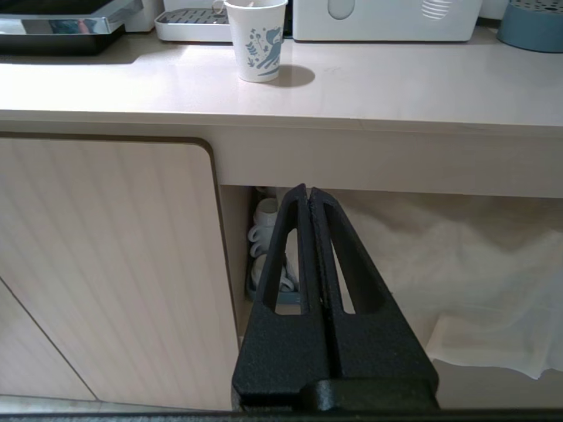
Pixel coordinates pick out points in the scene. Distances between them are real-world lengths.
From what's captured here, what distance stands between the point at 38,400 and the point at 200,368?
22.47 inches

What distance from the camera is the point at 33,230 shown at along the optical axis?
0.563 m

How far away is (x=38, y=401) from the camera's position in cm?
104.9

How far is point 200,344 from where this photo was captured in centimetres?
76.5

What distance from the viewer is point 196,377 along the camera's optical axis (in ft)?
2.850

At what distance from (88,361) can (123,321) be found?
23.1 centimetres

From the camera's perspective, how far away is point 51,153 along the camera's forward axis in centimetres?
46.5

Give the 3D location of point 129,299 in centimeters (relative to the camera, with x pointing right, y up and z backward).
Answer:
(-26.9, -15.6, -67.1)

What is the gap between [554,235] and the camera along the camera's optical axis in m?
0.683

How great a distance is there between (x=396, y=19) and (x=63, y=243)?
60.9 centimetres

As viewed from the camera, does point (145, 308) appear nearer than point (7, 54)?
No

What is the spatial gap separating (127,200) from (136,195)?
18 mm

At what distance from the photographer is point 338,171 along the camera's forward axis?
1.568ft

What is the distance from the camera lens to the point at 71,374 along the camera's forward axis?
0.918 metres

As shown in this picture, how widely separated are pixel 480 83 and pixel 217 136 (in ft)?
1.116

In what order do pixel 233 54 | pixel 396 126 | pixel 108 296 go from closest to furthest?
pixel 396 126
pixel 233 54
pixel 108 296

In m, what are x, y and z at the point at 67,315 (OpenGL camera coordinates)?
(-0.411, -0.199, -0.724)

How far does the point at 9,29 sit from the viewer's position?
51.2cm

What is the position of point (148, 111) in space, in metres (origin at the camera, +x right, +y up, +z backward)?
(-0.151, 0.113, -0.431)

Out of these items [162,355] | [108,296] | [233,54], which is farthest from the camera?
[162,355]

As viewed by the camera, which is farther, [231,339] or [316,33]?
[231,339]

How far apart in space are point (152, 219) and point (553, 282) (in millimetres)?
705

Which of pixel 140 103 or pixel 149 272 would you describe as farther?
pixel 149 272
